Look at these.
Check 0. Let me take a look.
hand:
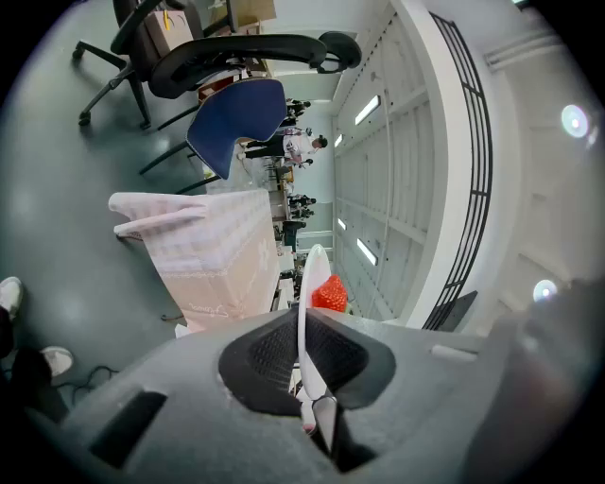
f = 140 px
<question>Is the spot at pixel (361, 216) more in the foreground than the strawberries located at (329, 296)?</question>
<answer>No</answer>
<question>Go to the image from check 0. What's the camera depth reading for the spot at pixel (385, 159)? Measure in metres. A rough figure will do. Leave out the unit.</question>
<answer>2.5</answer>
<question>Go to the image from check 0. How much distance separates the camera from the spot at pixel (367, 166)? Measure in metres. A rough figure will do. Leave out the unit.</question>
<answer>3.2</answer>
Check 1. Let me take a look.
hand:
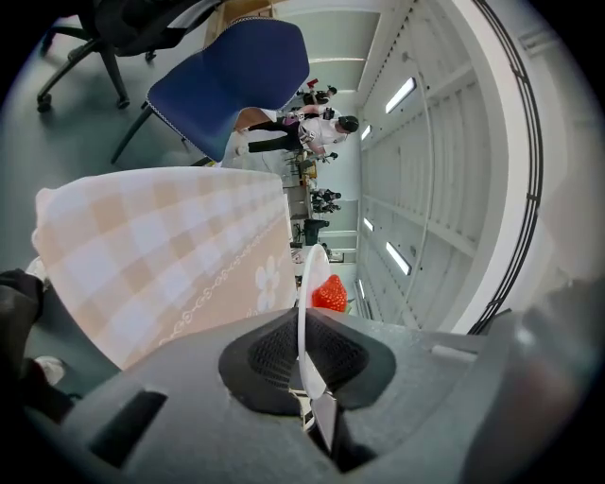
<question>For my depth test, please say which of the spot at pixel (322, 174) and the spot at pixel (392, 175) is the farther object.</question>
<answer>spot at pixel (322, 174)</answer>
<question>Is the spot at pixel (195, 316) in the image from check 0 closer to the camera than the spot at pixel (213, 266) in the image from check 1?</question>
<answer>No</answer>
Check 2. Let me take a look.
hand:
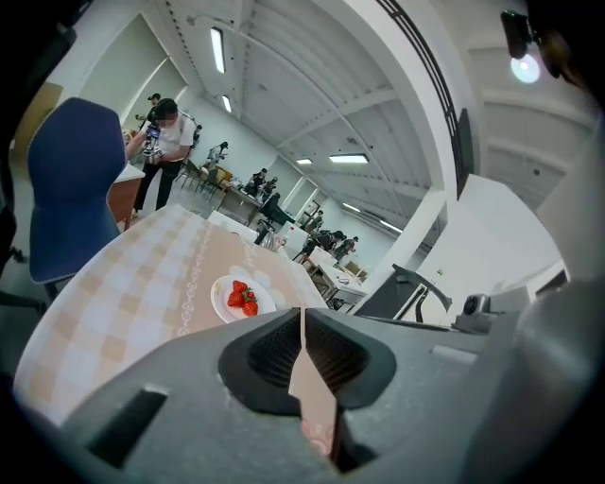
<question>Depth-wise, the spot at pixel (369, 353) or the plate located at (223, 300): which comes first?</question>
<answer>spot at pixel (369, 353)</answer>
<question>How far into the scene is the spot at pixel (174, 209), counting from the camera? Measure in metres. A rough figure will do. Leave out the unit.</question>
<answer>0.4</answer>
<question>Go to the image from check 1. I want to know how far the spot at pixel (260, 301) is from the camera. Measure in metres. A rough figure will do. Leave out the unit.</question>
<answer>0.4</answer>
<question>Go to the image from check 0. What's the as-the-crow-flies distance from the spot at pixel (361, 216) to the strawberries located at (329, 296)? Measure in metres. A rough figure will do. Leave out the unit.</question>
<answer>4.4</answer>
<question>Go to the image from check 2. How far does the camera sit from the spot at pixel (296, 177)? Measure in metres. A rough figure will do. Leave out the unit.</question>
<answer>4.7</answer>
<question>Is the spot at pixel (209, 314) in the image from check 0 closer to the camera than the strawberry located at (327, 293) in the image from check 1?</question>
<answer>No</answer>
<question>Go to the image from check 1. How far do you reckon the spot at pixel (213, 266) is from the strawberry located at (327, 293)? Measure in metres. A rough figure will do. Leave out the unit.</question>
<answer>0.2</answer>
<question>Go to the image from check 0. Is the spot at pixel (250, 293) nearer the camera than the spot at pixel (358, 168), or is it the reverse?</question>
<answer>spot at pixel (250, 293)</answer>
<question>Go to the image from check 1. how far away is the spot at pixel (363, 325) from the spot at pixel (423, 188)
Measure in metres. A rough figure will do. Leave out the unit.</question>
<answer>3.1</answer>
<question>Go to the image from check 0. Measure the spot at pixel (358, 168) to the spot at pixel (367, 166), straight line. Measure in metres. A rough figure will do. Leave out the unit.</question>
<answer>0.6</answer>
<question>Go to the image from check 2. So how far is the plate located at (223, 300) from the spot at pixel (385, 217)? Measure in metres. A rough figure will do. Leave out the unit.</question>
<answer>4.7</answer>
